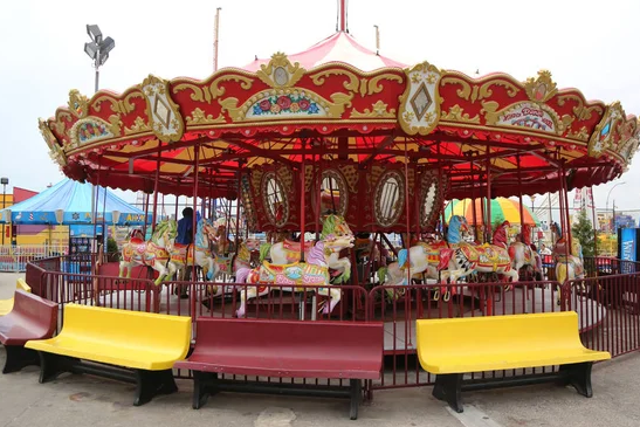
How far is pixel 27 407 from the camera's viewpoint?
4.34 meters

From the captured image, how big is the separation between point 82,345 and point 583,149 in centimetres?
618

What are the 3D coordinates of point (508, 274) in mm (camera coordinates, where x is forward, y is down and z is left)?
(7275, 896, -2780)

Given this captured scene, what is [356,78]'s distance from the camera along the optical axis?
4742 millimetres

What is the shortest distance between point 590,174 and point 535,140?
15.6 feet

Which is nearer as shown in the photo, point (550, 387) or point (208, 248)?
point (550, 387)

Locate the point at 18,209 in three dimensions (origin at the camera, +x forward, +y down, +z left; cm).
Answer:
(1922, -14, 1166)

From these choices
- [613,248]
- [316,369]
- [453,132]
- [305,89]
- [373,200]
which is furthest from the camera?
[613,248]

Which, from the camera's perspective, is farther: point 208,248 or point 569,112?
point 208,248

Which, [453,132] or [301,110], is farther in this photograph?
[453,132]

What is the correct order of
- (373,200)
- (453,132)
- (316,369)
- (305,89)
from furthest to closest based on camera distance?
(373,200)
(453,132)
(305,89)
(316,369)

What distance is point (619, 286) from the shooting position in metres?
6.18

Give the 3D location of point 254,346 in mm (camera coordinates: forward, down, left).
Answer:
(4514, 1210, 595)

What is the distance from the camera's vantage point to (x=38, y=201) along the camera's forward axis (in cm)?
2013

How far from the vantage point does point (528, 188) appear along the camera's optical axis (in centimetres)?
1230

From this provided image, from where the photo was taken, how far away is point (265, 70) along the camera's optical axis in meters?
4.77

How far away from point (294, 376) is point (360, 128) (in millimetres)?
2581

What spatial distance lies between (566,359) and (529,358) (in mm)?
309

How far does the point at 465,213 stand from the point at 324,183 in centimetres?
1368

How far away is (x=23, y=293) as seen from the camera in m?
6.24

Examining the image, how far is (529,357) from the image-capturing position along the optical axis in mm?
4516

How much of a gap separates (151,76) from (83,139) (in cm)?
208

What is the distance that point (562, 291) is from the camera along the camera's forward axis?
545 cm
